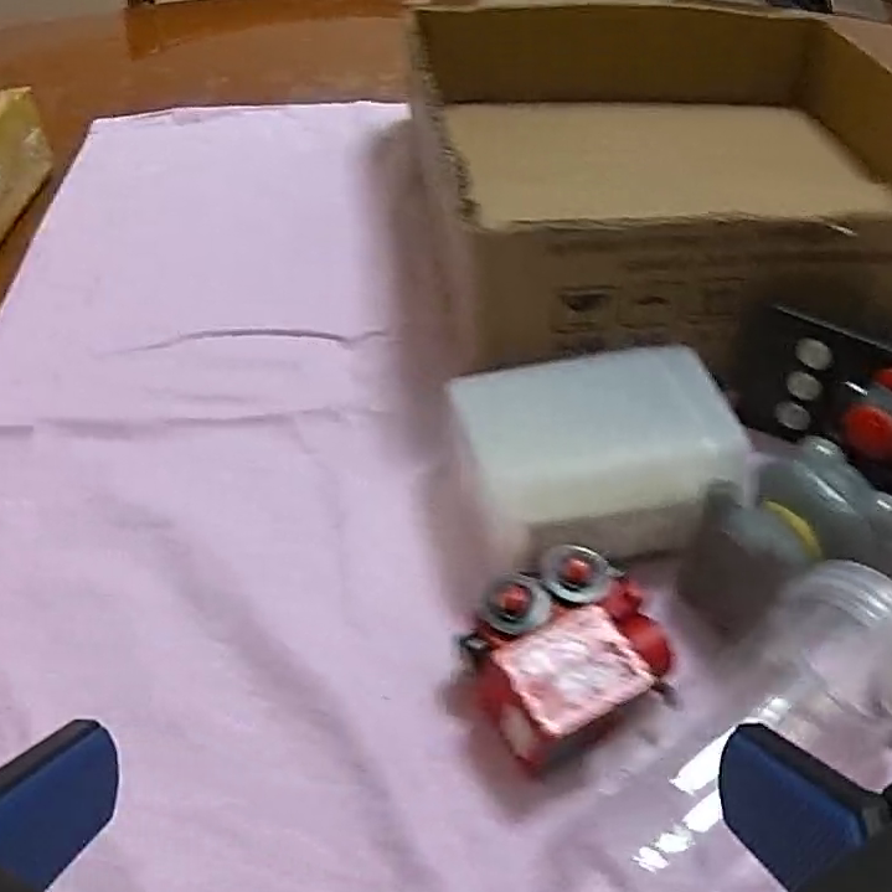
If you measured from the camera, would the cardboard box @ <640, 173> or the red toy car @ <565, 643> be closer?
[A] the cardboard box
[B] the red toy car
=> [B]
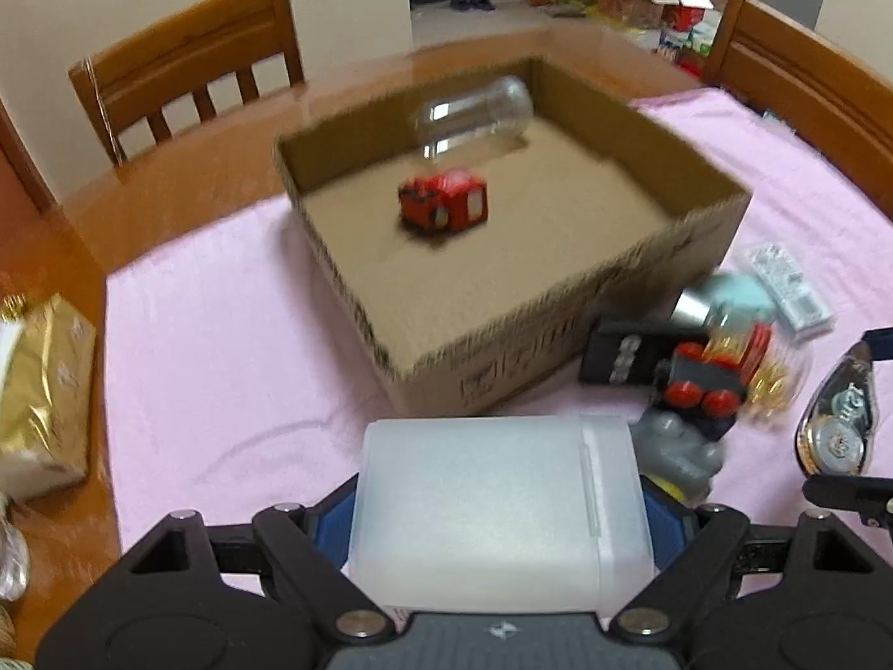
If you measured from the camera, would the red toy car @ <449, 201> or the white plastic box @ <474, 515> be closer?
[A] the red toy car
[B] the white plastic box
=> [B]
